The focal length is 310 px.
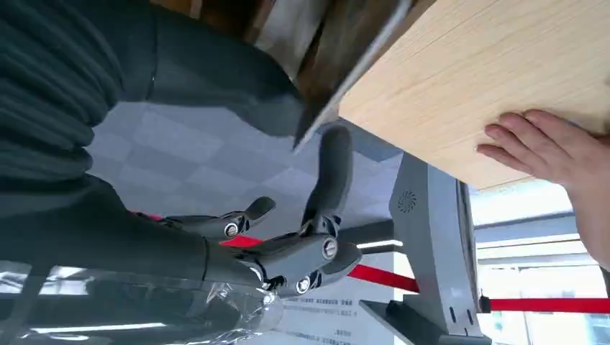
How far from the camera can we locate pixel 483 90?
0.30m

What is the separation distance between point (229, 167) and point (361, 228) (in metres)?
1.77

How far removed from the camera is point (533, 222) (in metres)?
2.77

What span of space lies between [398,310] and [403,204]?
0.41 m

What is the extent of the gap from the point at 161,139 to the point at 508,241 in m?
3.11

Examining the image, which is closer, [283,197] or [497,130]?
[497,130]

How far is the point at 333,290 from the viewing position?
351.2cm

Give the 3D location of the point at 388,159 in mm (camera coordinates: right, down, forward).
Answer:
(529, -97, 2005)

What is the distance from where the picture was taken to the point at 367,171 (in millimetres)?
2181

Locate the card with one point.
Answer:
(353,57)

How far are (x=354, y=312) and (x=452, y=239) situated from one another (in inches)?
90.08

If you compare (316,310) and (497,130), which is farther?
(316,310)

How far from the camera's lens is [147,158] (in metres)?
2.34

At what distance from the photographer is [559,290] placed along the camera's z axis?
10.888ft

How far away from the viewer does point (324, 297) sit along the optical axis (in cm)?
356.7

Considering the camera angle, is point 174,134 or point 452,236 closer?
point 452,236

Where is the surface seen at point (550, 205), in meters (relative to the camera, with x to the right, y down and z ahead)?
(1.919, 0.238, 2.413)

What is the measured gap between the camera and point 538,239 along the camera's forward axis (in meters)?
2.75
